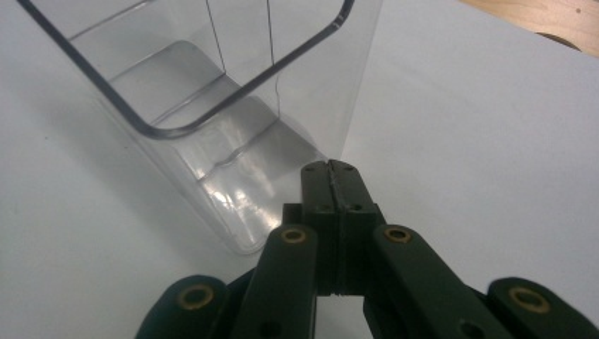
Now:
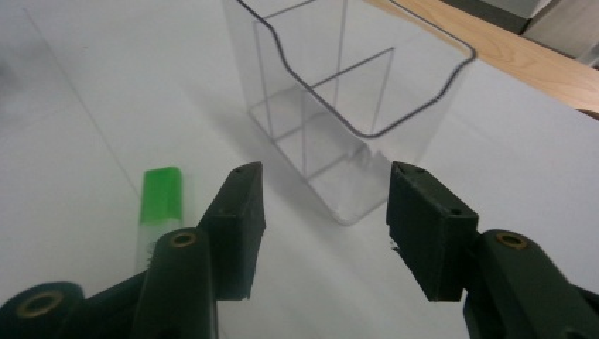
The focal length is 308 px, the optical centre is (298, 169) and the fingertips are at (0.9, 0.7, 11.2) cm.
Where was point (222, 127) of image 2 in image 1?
[57, 125]
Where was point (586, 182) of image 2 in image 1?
[557, 125]
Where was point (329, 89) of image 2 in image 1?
[209, 39]
